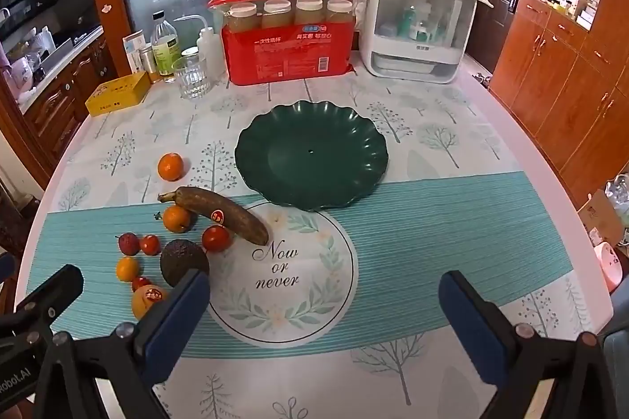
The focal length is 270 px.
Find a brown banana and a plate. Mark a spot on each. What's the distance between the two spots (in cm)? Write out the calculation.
Brown banana: at (198, 200), depth ~ 33.3 cm
Plate: at (307, 156), depth ~ 43.5 cm
Offset in the image plane ~ 15.5 cm
Depth offset = 43.5 - 33.3 = 10.2 cm
Distance = sqrt(offset in the image plane**2 + depth offset**2) = sqrt(15.5**2 + 10.2**2) = 18.6 cm
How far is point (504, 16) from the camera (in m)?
1.853
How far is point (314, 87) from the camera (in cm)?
58.0
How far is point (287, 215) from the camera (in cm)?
37.4
